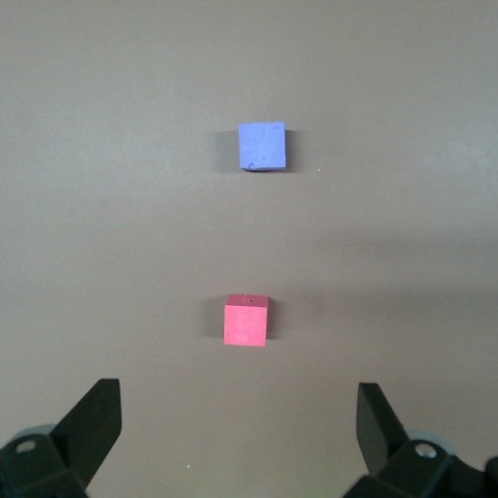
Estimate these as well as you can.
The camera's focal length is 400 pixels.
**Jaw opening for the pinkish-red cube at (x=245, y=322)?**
0.062 metres

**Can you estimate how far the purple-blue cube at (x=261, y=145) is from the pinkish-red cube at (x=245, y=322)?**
0.244 metres

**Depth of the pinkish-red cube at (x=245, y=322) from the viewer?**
0.570 metres

